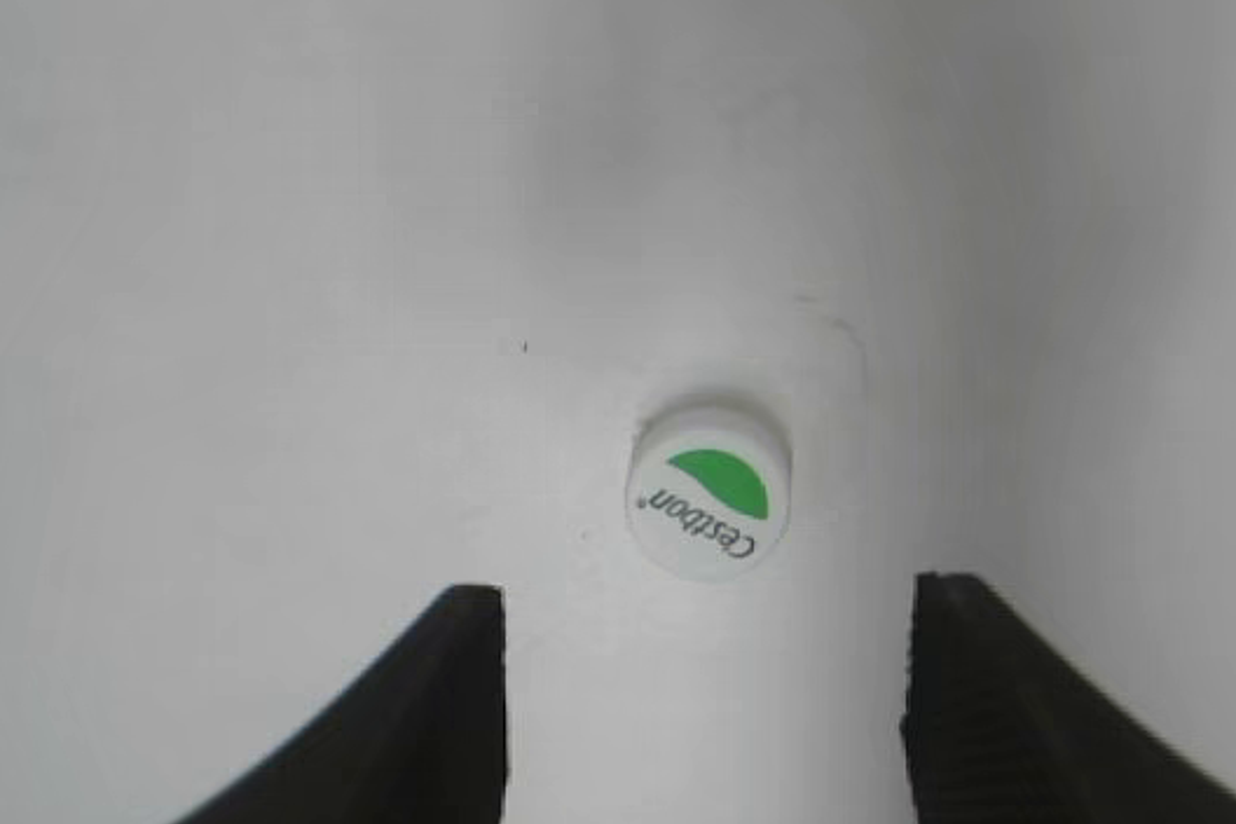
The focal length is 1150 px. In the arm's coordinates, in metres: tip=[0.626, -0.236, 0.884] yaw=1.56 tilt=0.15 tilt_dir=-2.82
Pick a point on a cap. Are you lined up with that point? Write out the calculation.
Cap: pixel (710, 497)
Spot straight below the gripper: (725, 438)
Error right in the picture ≈ -0.003 m
Error up in the picture ≈ -0.011 m
Picture right, in the arm's axes = (cos(yaw), sin(yaw)) = (cos(1.56), sin(1.56)) = (0.011, 1.000)
Picture up, in the arm's axes = (-sin(yaw), cos(yaw)) = (-1.000, 0.011)
Move = error right × picture right + error up × picture up = -0.003 × (0.011, 1.000) + (-0.011) × (-1.000, 0.011) = (0.011, -0.003) m
Goal = tip + move = (0.626, -0.236) + (0.011, -0.003) = (0.637, -0.239) m
Distance to move = √(0.011² + (-0.003)²) = 0.011 m
Lined up (within 0.02 m)? 0.011 < 0.02, so yes
